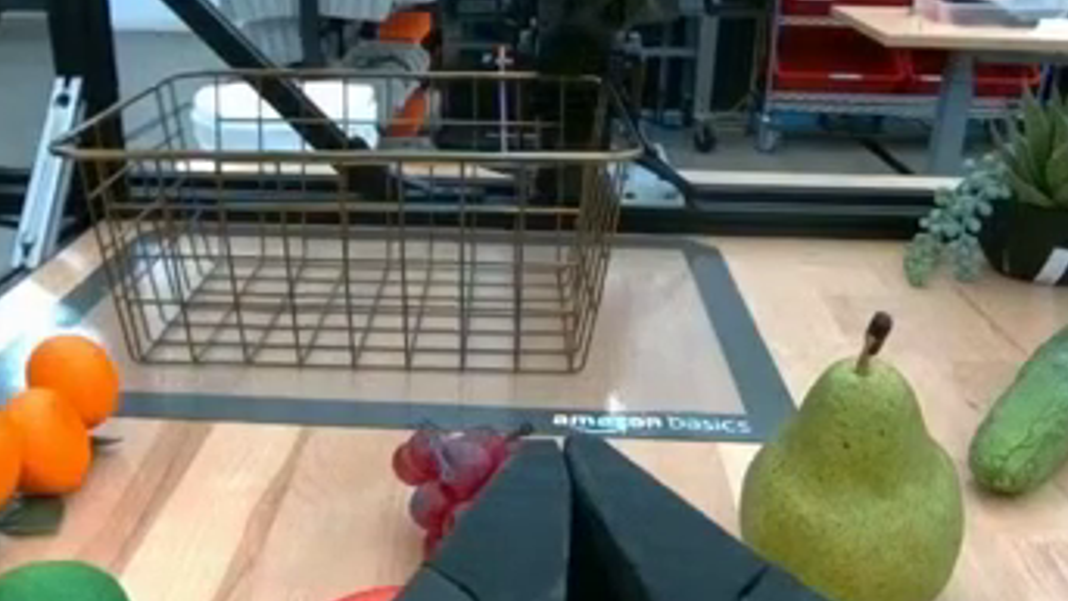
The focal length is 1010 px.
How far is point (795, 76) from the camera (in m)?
4.280
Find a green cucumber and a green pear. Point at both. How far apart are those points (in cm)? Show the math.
Green cucumber: at (1047, 412), depth ~ 42.8 cm
Green pear: at (851, 515), depth ~ 32.0 cm
Offset in the image plane ~ 12.9 cm
Depth offset = 42.8 - 32.0 = 10.8 cm
Total distance = sqrt(offset in the image plane**2 + depth offset**2) = sqrt(12.9**2 + 10.8**2) = 16.8 cm
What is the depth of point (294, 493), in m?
0.420
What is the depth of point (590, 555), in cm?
8.5
